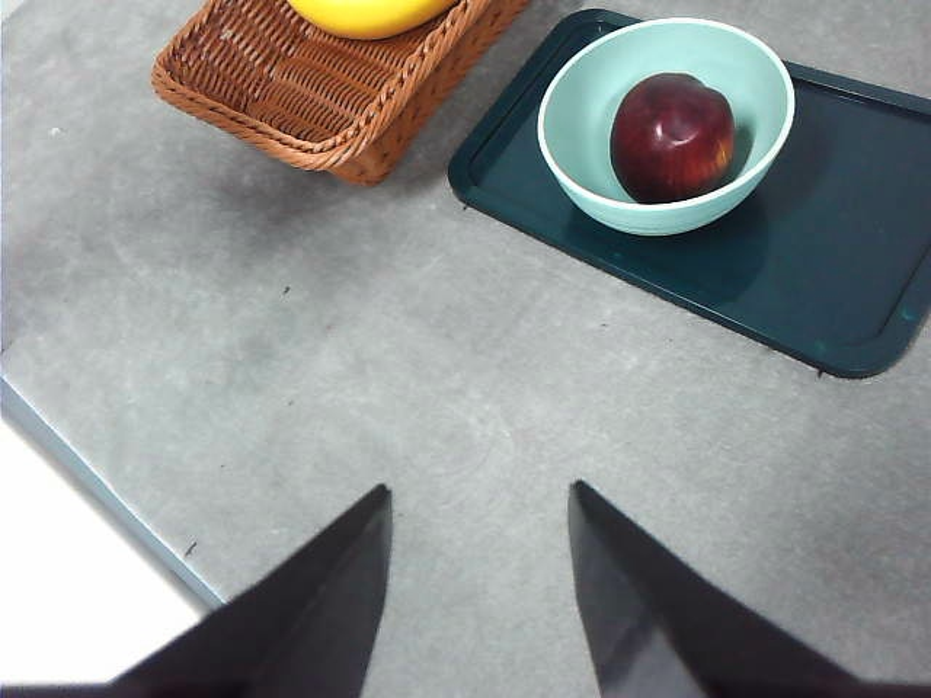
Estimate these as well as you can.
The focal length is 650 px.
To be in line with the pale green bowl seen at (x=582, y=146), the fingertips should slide 0.058 m right.
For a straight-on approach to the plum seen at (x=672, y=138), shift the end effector 0.093 m right and 0.051 m up.
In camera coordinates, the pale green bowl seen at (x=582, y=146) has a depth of 0.364 m.
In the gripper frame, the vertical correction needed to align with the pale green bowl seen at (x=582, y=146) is 0.044 m up.
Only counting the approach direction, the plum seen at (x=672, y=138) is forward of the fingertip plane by 0.225 m.
